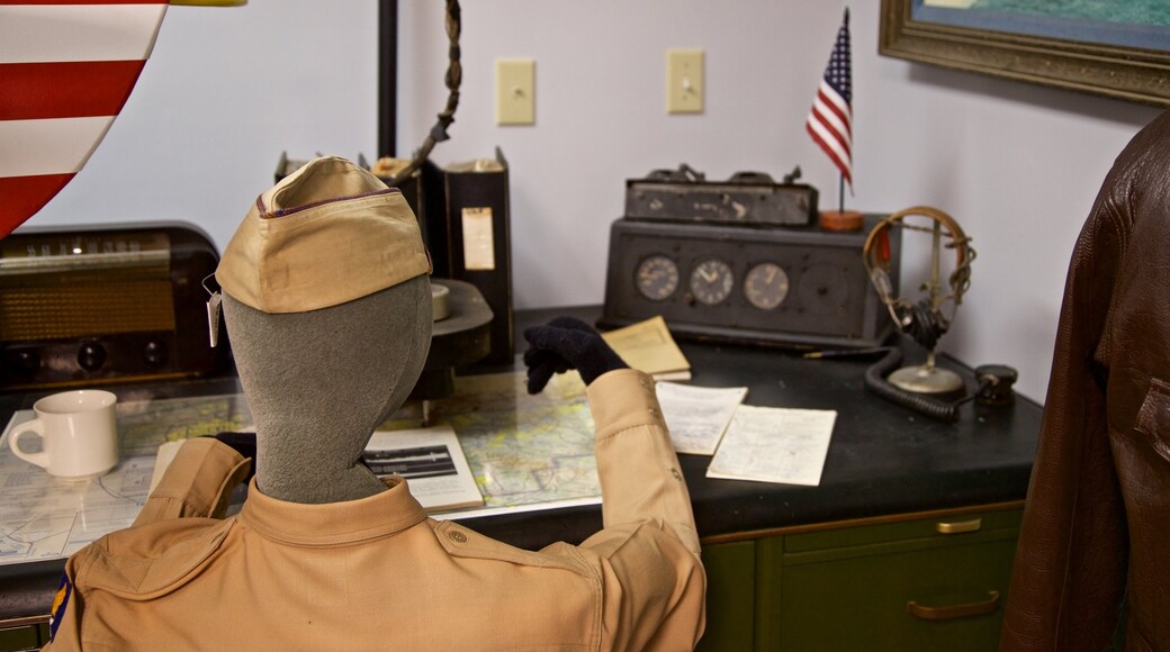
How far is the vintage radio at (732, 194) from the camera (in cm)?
186.8
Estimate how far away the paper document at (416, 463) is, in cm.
139.6
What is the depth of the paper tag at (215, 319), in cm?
96.1
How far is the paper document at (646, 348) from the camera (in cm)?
179.2
